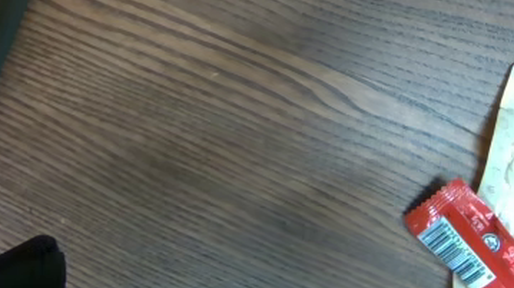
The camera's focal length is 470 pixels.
Starting from the middle of the photo, should the arm slide right or left to avoid the red stick packet located at column 453, row 224?
Answer:
left
Drag the red stick packet located at column 453, row 224 horizontally toward the nearest side edge of the frame. Which of its sides is at the front, right or left?
Answer:
right
